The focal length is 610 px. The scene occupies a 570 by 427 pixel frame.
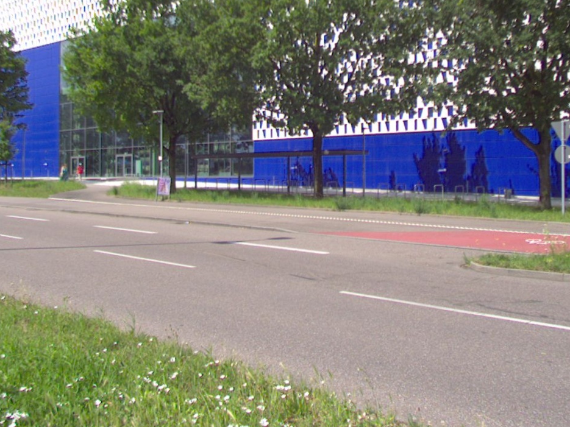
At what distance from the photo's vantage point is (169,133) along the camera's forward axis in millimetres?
38500

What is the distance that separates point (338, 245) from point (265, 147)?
3590 cm

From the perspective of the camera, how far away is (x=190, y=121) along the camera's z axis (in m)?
35.1

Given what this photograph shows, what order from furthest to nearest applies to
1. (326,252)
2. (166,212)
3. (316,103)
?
(316,103)
(166,212)
(326,252)

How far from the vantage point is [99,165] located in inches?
2514

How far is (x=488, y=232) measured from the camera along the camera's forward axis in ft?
56.4

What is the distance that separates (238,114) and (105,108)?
7482 mm

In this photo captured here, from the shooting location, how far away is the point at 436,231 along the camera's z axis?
17.8 meters

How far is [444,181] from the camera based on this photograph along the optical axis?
40608 mm

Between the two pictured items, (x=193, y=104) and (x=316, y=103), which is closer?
(x=316, y=103)

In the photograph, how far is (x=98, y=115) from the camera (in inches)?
1497

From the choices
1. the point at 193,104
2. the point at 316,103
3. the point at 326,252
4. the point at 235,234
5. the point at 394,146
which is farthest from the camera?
the point at 394,146

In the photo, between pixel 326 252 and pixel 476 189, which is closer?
pixel 326 252

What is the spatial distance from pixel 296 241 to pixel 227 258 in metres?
4.00

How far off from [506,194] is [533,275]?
24.2 metres

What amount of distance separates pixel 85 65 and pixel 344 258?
85.1 ft

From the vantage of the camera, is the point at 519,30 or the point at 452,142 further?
the point at 452,142

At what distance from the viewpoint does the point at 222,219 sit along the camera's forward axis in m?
21.7

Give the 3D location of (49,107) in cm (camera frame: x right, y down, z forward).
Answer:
(-2695, -1181, 6926)

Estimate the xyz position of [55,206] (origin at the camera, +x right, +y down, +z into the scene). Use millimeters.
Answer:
(-11255, -336, 30009)

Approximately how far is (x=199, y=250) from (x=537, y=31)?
15.2 m

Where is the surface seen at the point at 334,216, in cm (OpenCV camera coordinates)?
(185, 10, 2289)

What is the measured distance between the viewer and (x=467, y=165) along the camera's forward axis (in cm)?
3956
